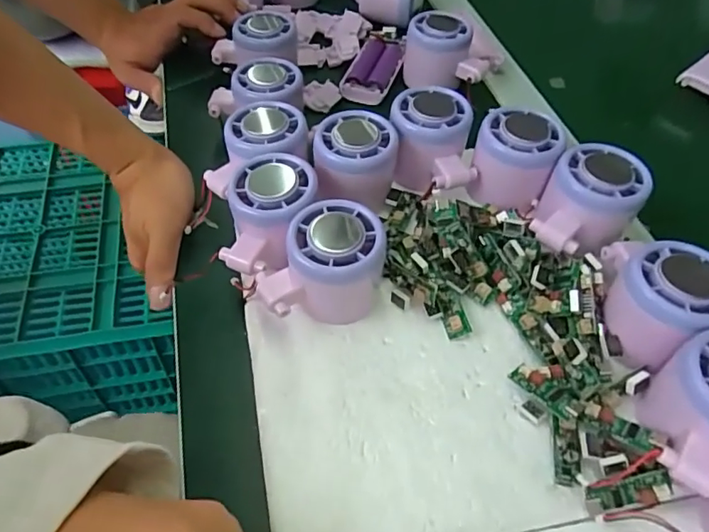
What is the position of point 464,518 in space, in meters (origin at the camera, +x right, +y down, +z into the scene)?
(0.053, 0.123, 0.264)

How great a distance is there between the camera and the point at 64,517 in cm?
21.0

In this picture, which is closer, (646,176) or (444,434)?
(444,434)

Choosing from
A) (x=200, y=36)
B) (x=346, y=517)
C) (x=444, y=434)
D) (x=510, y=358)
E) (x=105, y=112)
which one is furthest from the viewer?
(x=200, y=36)

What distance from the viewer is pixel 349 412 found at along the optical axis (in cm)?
29.1

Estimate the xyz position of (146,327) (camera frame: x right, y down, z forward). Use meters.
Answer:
(-0.280, 0.083, 0.704)

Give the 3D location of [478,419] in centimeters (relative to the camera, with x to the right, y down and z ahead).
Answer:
(6.7, 8.3, 29.4)

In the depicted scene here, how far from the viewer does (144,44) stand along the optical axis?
49.4 cm

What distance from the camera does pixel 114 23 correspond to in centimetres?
49.8

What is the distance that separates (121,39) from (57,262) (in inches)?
16.51

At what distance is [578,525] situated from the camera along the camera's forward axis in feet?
0.870

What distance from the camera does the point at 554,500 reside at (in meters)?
0.270

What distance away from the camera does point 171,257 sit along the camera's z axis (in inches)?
13.70

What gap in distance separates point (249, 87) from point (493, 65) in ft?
0.765

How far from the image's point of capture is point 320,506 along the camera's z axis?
26.1cm

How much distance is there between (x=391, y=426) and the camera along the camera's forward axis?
0.947ft

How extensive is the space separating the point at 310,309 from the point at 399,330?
0.182ft

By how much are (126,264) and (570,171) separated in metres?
0.639

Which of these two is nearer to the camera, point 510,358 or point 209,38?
point 510,358

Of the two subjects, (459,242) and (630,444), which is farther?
(459,242)

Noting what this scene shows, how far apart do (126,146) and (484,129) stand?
24.5cm

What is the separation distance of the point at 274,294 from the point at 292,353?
39 mm

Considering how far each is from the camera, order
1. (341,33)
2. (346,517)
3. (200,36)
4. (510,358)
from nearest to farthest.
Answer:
(346,517), (510,358), (200,36), (341,33)
